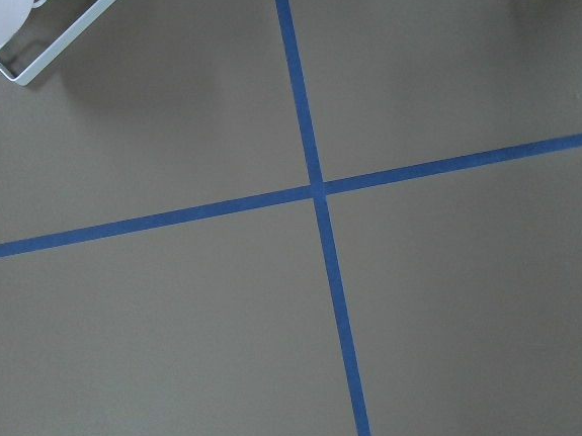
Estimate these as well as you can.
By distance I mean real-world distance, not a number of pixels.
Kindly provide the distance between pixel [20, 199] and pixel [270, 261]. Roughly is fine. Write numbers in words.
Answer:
nineteen centimetres
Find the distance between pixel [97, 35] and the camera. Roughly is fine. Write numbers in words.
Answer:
thirty-five centimetres
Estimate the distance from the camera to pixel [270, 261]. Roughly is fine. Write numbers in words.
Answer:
thirty-six centimetres
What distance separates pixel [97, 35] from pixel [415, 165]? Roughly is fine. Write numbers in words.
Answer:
twenty-six centimetres
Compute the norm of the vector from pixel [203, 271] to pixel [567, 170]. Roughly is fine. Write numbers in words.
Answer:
twenty-eight centimetres
